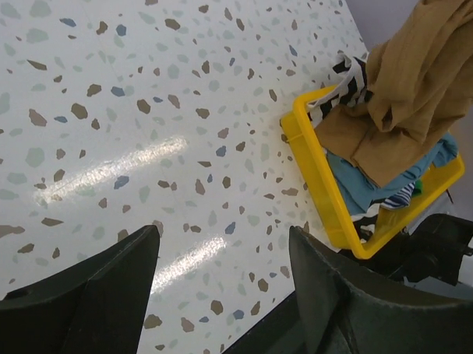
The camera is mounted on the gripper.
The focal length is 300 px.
The forward distance from the fingertips along the gripper's axis to the tan cloth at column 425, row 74 is 24 centimeters.
Counting only the direction the gripper points, the yellow bin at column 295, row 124 is ahead of the jaw tips by 27 centimeters.
The tan cloth lies to the gripper's right.
